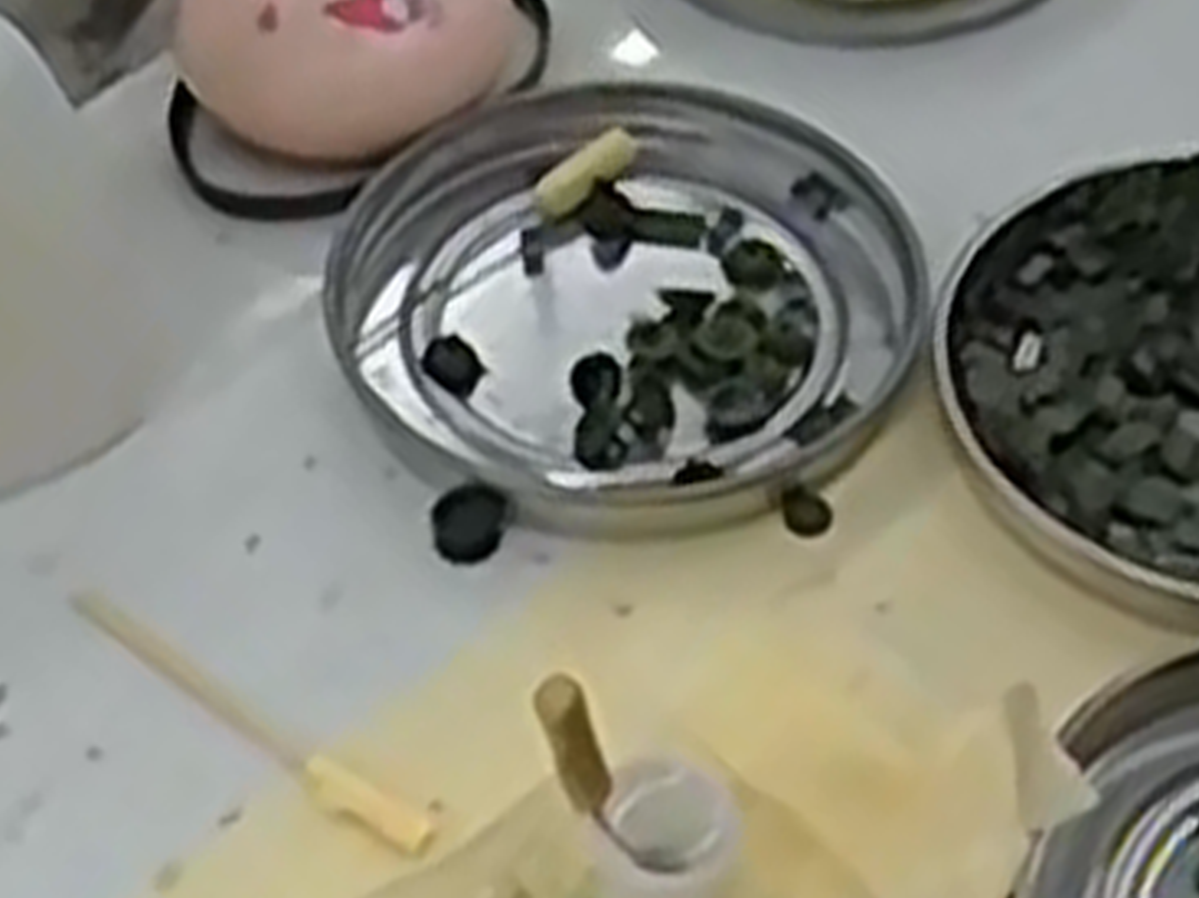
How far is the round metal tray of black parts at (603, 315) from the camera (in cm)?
34.7
